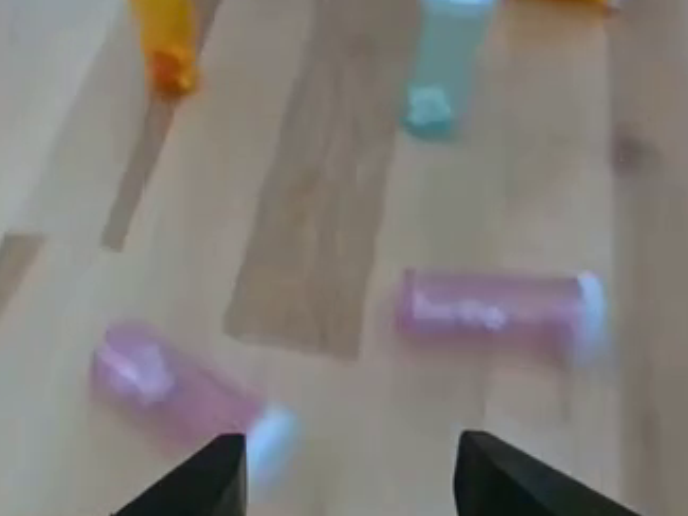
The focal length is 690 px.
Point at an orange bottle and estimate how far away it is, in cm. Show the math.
Pixel: (164, 41)
Edges: (141, 29), (196, 23)
Apparent size = √((196 - 141)² + (29 - 23)²) = 55 px
Real size ≈ 2.1 cm
Distance from the camera = focal length × real size / apparent size = 690 × 2.1 / 55 = 26.3 cm
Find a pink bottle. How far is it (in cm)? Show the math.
Pixel: (149, 376)
Edges: (97, 346), (286, 458)
Apparent size = √((286 - 97)² + (458 - 346)²) = 220 px
Real size ≈ 7.4 cm
Distance from the camera = focal length × real size / apparent size = 690 × 7.4 / 220 = 23.2 cm
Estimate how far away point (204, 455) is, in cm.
9.5
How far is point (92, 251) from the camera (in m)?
0.249
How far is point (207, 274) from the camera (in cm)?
24.5
